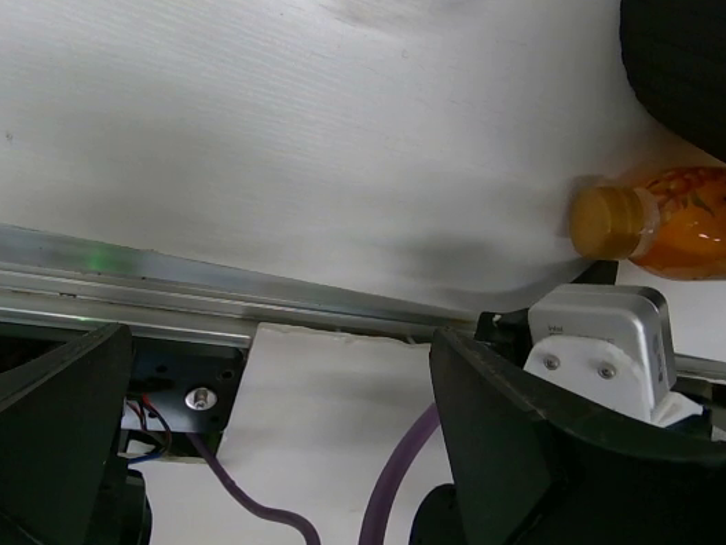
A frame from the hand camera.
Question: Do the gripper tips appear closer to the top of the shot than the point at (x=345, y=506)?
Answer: Yes.

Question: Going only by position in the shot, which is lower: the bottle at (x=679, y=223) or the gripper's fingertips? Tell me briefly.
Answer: In the shot, the gripper's fingertips appear lower than the bottle at (x=679, y=223).

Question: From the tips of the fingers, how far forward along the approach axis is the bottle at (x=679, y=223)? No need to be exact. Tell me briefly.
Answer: 4 inches in the pointing direction.

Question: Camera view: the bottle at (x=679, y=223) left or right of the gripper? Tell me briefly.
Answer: For the bottle at (x=679, y=223), it's right.

